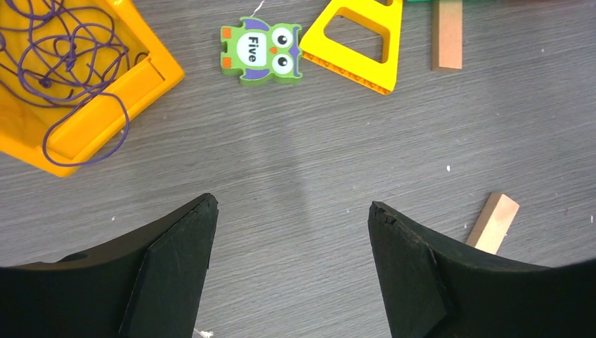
Input: If a robot mixed up left and right and fetched what it thought was the left one of the small wooden block at <495, 218> and the owl card at <261, 54> in this image, which would it bring, the small wooden block at <495, 218> or the owl card at <261, 54>?
Output: the small wooden block
Input: Slicing the image top to bottom at a point between the small wooden block at <495, 218> and the owl card at <261, 54>, would the owl card at <261, 54> be in the left or right half?
Output: left
